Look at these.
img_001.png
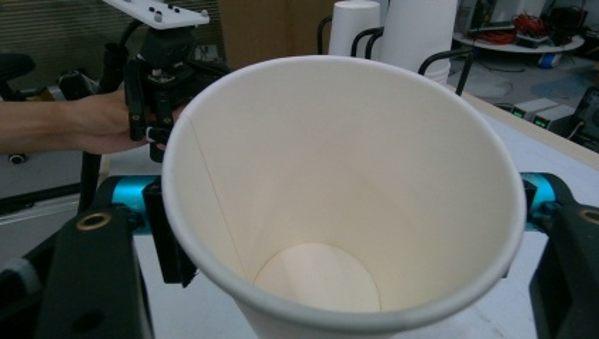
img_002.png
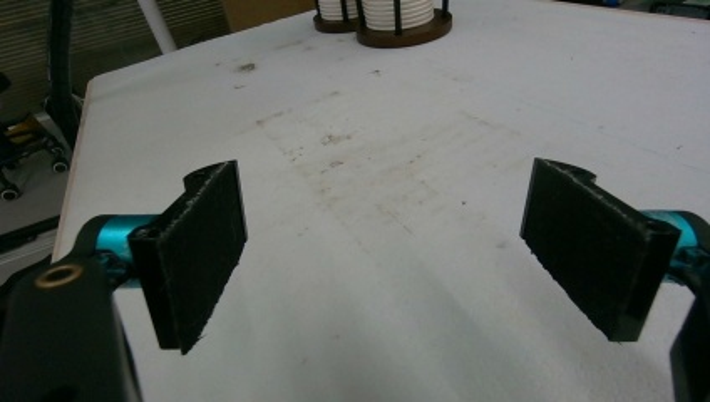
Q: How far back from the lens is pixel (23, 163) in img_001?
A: 1553mm
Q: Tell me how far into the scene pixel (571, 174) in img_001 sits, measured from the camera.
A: 328mm
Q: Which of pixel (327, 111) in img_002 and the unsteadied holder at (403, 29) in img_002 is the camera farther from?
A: The unsteadied holder at (403, 29) in img_002
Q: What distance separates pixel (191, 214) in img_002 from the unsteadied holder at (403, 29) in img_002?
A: 357mm
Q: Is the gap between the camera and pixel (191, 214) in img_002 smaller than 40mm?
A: Nope
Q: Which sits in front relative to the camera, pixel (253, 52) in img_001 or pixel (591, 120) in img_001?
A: Pixel (591, 120) in img_001
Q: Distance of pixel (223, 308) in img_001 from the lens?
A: 227mm
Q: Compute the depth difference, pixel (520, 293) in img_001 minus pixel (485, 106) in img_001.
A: -273mm
